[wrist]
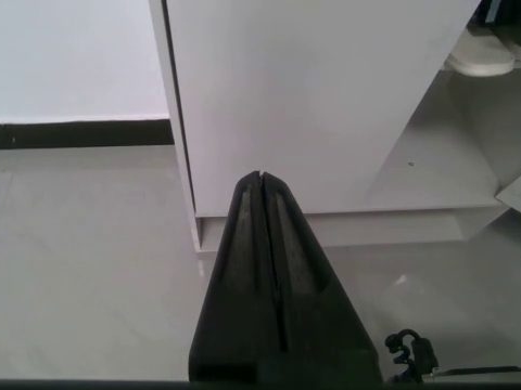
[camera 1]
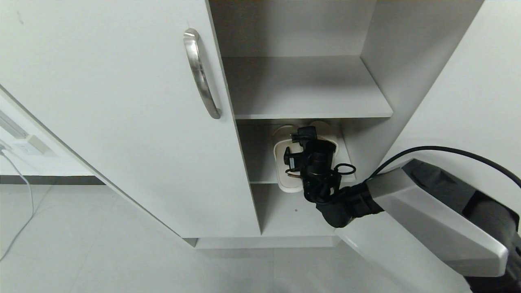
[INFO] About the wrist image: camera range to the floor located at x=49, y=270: 57 centimetres.
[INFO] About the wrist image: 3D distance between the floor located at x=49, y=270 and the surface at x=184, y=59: 47 centimetres.
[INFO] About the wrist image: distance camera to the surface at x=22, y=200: 63 centimetres.
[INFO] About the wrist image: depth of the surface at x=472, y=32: 40 centimetres.
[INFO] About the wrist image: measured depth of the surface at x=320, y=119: 37 centimetres.
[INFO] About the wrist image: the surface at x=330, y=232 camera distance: 64 centimetres.
